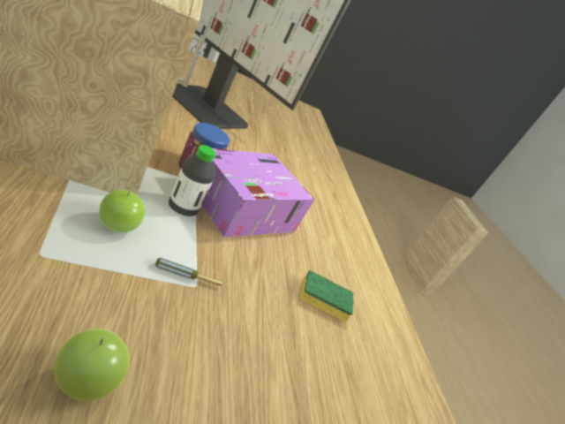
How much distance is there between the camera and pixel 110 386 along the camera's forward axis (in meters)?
0.413

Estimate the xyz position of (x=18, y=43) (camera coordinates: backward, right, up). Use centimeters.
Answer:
(-56.2, -34.9, 22.2)

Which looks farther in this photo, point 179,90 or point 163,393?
point 179,90

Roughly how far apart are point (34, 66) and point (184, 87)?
641 mm

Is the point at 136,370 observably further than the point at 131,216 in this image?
No

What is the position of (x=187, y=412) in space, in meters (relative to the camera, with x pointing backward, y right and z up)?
(-0.470, -0.105, -0.222)

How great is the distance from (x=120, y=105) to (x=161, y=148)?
0.893ft

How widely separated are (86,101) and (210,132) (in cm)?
26.6

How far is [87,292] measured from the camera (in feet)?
1.749

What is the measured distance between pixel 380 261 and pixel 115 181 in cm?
57.6

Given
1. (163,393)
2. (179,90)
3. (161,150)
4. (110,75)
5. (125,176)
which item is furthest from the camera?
(179,90)

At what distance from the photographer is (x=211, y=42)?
1.133 m

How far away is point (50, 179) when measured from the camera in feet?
2.184

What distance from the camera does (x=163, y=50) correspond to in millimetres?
589

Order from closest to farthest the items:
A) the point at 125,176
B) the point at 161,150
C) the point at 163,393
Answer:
the point at 163,393 → the point at 125,176 → the point at 161,150

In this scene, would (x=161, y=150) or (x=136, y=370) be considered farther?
(x=161, y=150)

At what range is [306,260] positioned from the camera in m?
0.816

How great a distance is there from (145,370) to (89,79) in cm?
40.0

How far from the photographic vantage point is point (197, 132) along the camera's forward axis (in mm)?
817

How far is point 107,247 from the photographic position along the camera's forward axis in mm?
607

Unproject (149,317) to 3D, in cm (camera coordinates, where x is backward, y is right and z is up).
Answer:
(-54.6, -17.1, -13.5)

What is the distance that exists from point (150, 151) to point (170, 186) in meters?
0.129

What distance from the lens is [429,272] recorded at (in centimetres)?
236.9
